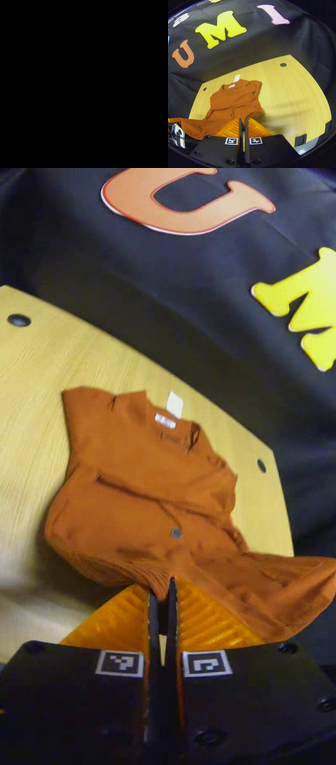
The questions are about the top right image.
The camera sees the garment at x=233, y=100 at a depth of 46.3 cm.
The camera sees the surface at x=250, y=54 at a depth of 54.2 cm.
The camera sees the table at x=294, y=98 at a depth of 36.5 cm.
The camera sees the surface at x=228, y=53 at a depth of 50.3 cm.
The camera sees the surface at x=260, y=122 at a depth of 33.9 cm.
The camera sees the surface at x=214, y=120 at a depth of 40.2 cm.
